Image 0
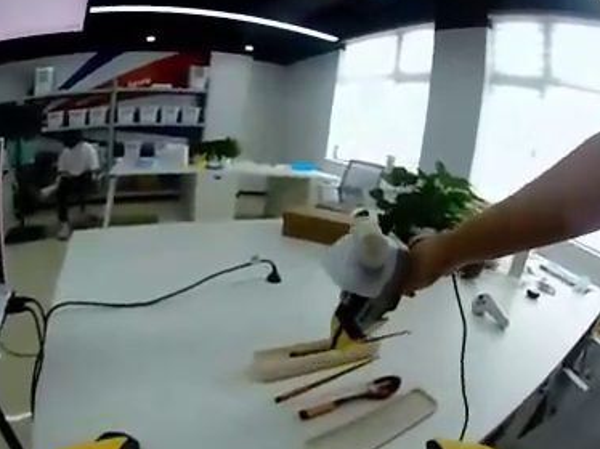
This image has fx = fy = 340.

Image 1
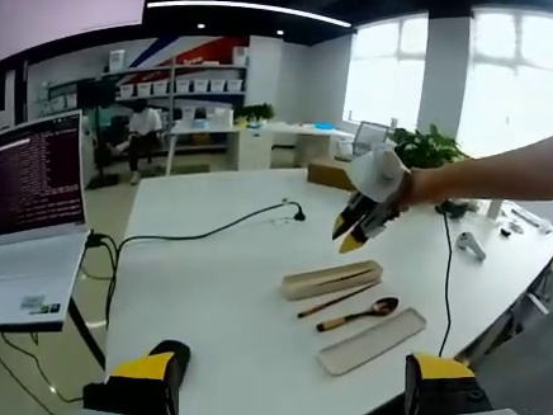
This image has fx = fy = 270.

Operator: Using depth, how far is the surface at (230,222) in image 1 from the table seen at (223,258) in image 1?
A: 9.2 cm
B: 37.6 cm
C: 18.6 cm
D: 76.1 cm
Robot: C
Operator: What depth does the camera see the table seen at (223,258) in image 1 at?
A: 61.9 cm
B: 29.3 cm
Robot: A
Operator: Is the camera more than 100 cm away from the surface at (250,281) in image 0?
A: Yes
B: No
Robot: B
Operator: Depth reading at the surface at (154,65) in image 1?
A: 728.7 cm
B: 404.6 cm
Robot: B
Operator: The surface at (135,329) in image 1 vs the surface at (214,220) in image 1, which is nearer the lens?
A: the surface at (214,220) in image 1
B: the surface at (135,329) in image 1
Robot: B
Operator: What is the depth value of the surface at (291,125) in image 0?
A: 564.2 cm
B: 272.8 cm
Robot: A
